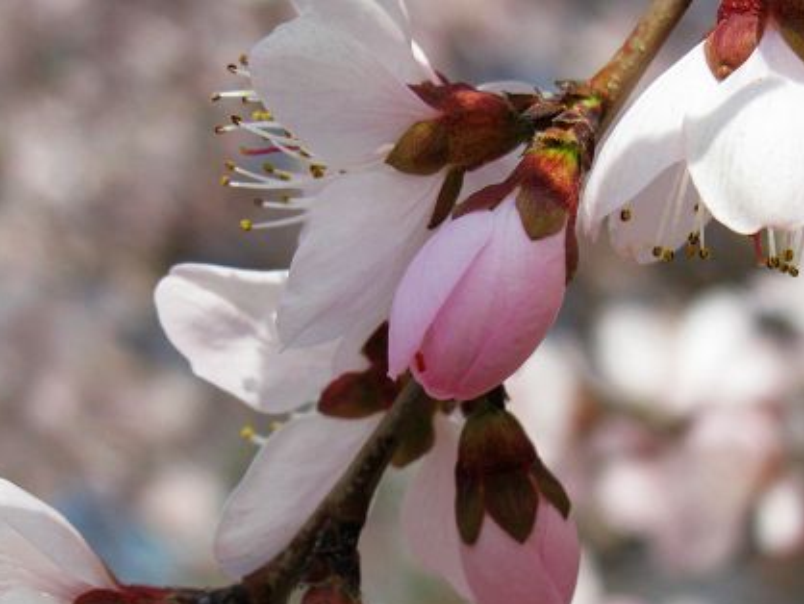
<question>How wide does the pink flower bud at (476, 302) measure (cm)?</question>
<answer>approximately 1.2 cm</answer>
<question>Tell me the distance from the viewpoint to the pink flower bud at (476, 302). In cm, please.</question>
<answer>approximately 15.9 cm</answer>
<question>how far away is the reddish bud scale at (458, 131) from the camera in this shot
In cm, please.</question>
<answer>approximately 16.8 cm</answer>
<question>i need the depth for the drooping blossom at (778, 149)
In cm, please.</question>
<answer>approximately 15.9 cm</answer>
